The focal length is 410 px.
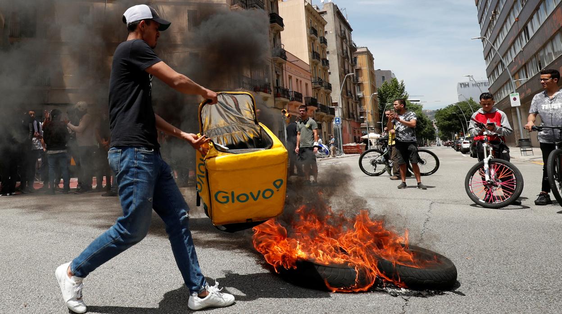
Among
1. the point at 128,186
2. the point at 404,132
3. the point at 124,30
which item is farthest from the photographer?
the point at 404,132

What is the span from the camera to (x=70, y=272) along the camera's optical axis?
2217 millimetres

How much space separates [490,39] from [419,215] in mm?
45803

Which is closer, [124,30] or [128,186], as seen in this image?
[128,186]

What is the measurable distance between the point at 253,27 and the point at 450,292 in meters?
4.95

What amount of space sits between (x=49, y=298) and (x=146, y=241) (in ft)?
4.39

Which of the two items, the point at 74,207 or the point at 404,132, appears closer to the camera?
the point at 74,207

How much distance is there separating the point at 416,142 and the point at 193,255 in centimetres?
599

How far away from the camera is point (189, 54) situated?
18.6 feet

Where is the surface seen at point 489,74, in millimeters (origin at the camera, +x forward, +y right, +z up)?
(49344, 24995, 9895)

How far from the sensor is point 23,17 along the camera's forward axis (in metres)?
6.23

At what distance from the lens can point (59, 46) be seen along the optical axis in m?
6.15

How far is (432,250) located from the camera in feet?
10.6

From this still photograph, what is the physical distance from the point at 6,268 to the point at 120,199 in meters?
1.56

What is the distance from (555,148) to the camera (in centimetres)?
508

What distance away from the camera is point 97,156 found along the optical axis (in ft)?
25.9

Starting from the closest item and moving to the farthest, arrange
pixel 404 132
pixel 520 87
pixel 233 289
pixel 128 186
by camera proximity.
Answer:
pixel 128 186
pixel 233 289
pixel 404 132
pixel 520 87

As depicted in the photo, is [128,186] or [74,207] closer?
[128,186]

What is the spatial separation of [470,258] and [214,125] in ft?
7.23

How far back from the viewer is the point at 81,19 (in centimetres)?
587

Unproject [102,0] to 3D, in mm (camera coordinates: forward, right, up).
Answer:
(5879, -2541, 2239)

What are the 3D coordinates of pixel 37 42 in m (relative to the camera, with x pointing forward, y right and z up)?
(6.41, -3.79, 1.78)

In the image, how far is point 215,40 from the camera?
575cm
